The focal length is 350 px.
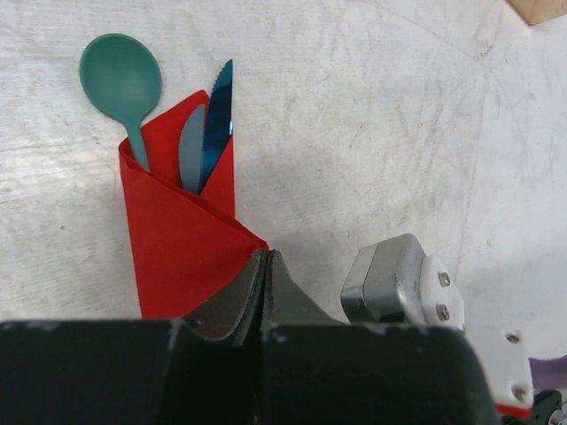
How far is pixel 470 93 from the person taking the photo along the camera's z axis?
0.32 meters

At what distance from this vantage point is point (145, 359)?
0.101 ft

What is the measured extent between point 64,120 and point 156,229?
7.8 centimetres

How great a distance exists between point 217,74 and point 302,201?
104 millimetres

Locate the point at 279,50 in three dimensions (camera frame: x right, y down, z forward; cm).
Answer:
(-0.2, -11.5, 24.0)

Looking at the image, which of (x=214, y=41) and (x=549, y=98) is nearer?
(x=214, y=41)

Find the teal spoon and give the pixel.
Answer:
[120,81]

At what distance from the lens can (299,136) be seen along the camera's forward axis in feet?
0.83

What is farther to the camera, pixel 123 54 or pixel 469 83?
pixel 469 83

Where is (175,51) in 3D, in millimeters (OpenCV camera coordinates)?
(-65, -101, 212)

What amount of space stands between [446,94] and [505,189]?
0.408 feet

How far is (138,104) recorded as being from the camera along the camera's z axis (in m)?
0.20

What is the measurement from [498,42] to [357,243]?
9.63 inches

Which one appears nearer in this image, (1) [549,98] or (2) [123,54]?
(2) [123,54]

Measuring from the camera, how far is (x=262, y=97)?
238 millimetres

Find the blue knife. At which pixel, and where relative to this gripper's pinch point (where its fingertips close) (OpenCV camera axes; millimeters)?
(218, 111), offset (-35, -84, 72)

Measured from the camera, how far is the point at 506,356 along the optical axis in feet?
0.32

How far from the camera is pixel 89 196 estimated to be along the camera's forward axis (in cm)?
20.0

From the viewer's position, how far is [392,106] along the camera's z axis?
28.4cm

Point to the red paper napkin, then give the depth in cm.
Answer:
(177,239), 19.5 cm
